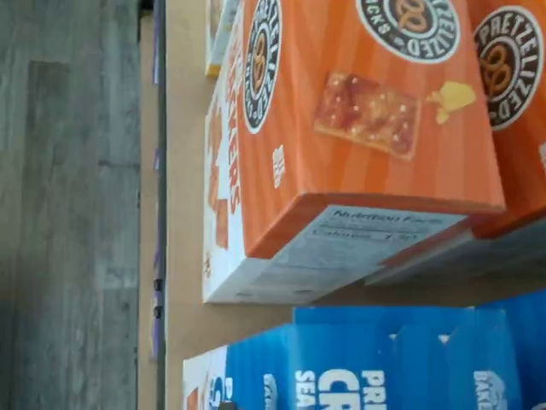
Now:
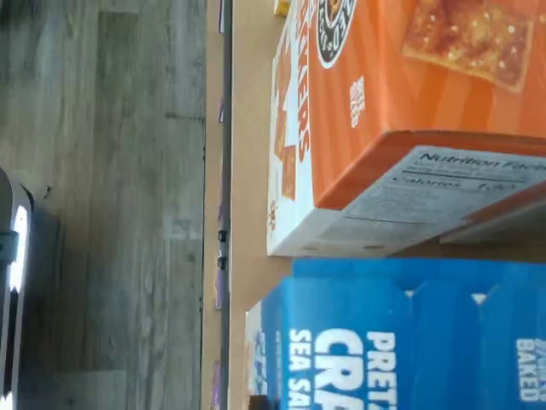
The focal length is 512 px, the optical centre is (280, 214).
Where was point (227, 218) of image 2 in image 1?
[163, 266]
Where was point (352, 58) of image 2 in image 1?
[274, 128]
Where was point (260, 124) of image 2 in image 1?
[195, 176]
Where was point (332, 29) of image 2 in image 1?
[256, 100]
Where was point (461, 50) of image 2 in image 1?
[362, 126]
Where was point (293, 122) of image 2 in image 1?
[224, 177]
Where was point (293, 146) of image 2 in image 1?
[225, 200]
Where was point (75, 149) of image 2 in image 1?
[2, 198]
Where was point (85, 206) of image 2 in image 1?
[12, 257]
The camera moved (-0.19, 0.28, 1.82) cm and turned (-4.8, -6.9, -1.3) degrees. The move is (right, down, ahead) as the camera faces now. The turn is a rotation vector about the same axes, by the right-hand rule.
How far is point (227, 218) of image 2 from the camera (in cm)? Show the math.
Same point in image 1: (163, 266)
Lens distortion: small
Corrected for the turn = (163, 266) rotated by (4.8, 6.9, 1.3) degrees = (226, 220)
Disparity in y = 220 − 218 = 2 px, too small to triangulate
Estimated depth ≈ 37.0 cm
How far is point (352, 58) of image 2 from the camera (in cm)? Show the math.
Same point in image 1: (274, 128)
Lens distortion: small
Corrected for the turn = (274, 128) rotated by (4.8, 6.9, 1.3) degrees = (339, 83)
Disparity in y = 83 − 58 = 25 px
Pixels from centre = 83 − 214 = -131 px
Depth = (focal length × move down − pixels from centre × move ahead) / disparity = (512 × 0.28 − (-131) × 1.82) / 25 = (143.36 − (-238.42)) / 25 = 381.78 / 25 = 15.3 cm
